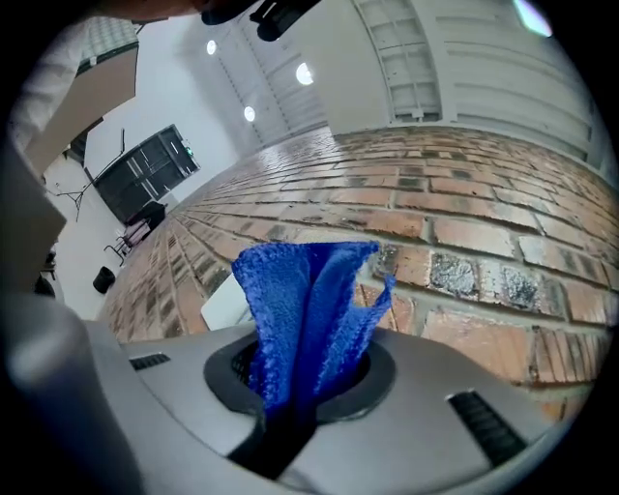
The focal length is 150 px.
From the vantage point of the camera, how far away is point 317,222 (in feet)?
0.755

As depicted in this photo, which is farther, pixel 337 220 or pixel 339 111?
pixel 339 111

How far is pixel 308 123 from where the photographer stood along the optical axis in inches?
113.07

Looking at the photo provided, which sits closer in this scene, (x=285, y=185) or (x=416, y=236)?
(x=416, y=236)

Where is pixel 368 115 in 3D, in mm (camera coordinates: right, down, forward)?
(352, -802, 679)

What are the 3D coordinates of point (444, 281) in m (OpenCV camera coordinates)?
(0.122, 0.032, 0.104)

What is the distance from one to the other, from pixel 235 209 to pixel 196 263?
224 mm

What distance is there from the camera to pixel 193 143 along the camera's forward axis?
2.730 m

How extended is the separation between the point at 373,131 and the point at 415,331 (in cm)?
92.3

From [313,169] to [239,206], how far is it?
270 millimetres

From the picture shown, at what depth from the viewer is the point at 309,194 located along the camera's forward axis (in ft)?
1.036

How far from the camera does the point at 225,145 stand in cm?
330.1

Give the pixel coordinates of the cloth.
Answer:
(308,309)

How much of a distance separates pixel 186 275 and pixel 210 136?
4738 mm

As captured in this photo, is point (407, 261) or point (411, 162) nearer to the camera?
point (407, 261)

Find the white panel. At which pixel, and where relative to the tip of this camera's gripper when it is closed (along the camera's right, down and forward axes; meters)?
(225, 302), offset (-0.102, 0.019, 0.061)

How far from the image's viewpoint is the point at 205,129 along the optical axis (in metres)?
2.797

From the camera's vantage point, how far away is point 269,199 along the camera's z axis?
38.3 centimetres

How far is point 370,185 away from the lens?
0.258 metres
